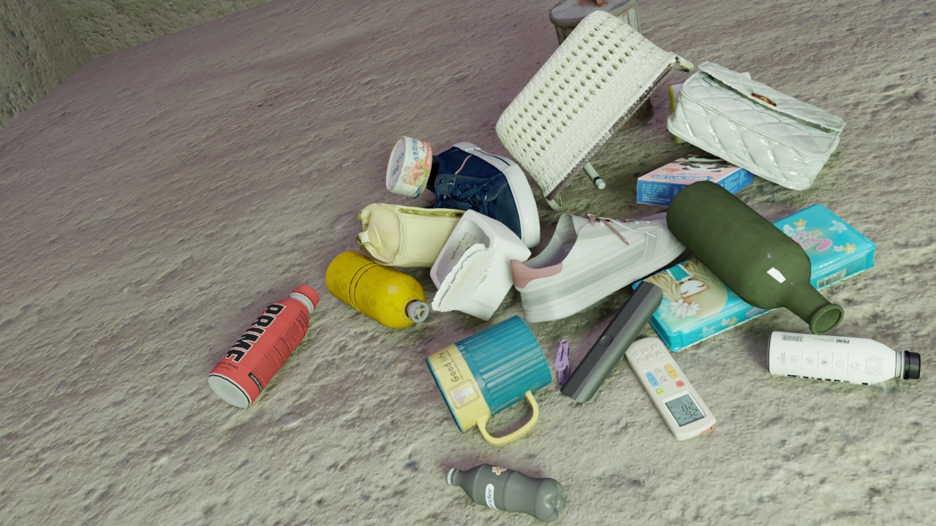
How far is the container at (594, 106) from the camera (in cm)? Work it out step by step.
Edge pixels: (516, 160), (646, 37)
True size ≈ 23.6 cm
Size in the image = √((646 - 516)² + (160 - 37)²) = 179 px
Focal length ≈ 670 px
Distance = focal length × true size / size in the image = 670 × 23.6 / 179 = 88.3 cm
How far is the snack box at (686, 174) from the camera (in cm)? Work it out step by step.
Edge pixels: (636, 194), (753, 174)
True size ≈ 14.5 cm
Size in the image = √((753 - 636)² + (194 - 174)²) = 119 px
Distance = focal length × true size / size in the image = 670 × 14.5 / 119 = 81.6 cm
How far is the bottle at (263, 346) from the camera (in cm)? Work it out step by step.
Edge pixels: (313, 288), (223, 399)
True size ≈ 18.3 cm
Size in the image = √((313 - 223)² + (399 - 288)²) = 143 px
Distance = focal length × true size / size in the image = 670 × 18.3 / 143 = 85.7 cm
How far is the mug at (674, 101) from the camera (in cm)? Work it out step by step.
Edge pixels: (667, 90), (751, 76)
True size ≈ 11.9 cm
Size in the image = √((751 - 667)² + (90 - 76)²) = 85 px
Distance = focal length × true size / size in the image = 670 × 11.9 / 85 = 93.8 cm
